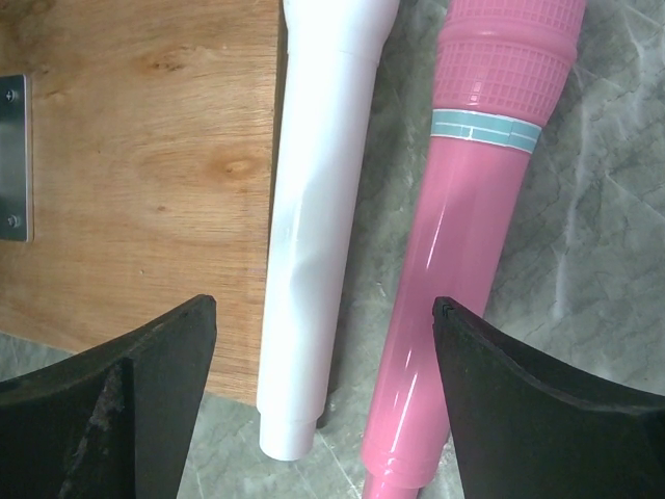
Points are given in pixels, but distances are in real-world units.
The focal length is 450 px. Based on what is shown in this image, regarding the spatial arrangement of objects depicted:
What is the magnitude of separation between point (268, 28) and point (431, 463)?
7.55 inches

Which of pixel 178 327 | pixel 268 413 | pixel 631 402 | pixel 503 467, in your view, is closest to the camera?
pixel 631 402

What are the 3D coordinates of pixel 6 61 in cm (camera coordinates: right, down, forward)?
(-19.9, -11.5, 27.6)

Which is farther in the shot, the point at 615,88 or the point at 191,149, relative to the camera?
the point at 191,149

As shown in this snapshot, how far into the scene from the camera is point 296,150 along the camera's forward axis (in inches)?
6.88

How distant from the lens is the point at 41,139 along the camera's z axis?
0.27m

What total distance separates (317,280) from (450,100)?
0.277 feet

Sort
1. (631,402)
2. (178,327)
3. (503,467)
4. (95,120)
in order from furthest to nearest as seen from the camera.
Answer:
(95,120) → (178,327) → (503,467) → (631,402)

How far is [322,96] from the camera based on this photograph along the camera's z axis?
16.8cm

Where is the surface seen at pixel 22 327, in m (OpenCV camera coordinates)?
(-0.199, 0.050, 0.290)

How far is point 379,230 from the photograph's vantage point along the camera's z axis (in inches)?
7.83

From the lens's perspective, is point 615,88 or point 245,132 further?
point 245,132

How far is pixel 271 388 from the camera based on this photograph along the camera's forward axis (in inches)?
7.67

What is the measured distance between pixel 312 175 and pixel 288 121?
0.02m

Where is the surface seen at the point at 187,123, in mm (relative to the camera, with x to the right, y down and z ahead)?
(-71, -62, 221)

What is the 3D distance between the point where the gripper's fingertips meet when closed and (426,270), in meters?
0.04

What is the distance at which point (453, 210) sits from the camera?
0.491 ft

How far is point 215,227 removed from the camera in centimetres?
21.9

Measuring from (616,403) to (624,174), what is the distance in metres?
0.13

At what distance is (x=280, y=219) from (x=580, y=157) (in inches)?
4.58

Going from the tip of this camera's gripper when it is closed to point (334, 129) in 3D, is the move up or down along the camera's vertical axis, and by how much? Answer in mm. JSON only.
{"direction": "up", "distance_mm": 63}

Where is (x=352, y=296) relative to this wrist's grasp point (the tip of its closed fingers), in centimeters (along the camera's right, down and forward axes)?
(1.3, 0.4, 5.7)

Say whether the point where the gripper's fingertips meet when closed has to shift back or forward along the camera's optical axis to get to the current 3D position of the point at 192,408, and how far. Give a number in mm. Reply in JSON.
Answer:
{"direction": "back", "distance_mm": 23}

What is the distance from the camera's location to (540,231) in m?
0.17

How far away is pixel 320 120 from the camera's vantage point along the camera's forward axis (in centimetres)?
17.0

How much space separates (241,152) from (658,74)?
16.6cm
